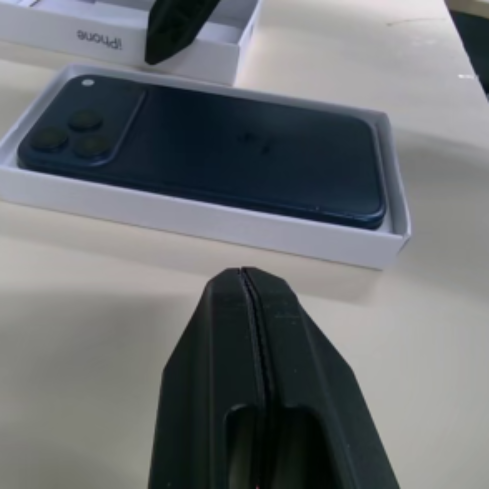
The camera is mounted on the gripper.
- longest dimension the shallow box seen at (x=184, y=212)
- about 6.7in
